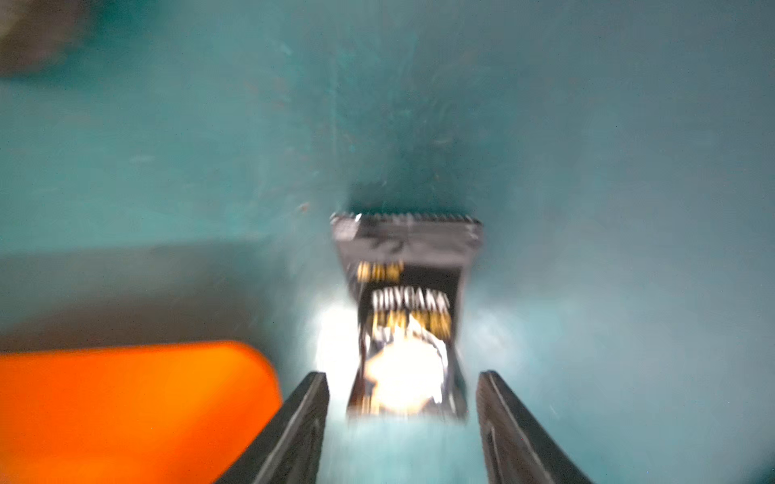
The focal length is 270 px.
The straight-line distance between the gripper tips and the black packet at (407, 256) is 45 millimeters.
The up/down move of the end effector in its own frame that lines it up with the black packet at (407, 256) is 40 millimeters up.
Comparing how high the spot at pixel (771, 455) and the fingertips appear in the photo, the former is lower.
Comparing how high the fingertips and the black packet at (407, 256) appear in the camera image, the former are lower.
